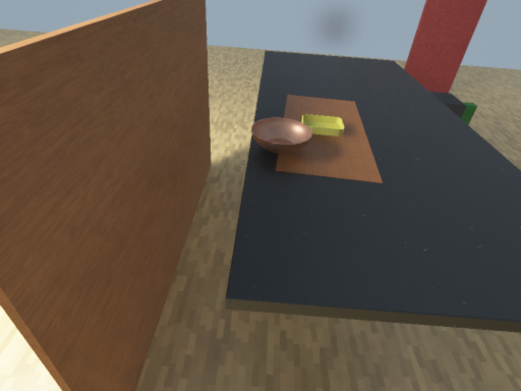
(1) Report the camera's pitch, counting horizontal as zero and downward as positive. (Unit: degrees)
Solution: 37
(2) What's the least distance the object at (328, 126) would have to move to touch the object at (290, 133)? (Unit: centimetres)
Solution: 4.8
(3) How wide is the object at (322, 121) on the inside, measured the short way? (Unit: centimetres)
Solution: 8.4
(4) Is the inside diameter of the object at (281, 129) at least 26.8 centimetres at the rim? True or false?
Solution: false
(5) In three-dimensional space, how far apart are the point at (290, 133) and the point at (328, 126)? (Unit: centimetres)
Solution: 15.2
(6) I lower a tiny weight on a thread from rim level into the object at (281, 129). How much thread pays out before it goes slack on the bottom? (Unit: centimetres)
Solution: 4.3
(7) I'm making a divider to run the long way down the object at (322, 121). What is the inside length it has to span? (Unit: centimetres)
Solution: 11.3
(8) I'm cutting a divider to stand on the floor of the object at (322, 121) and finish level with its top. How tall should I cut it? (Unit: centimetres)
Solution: 1.9
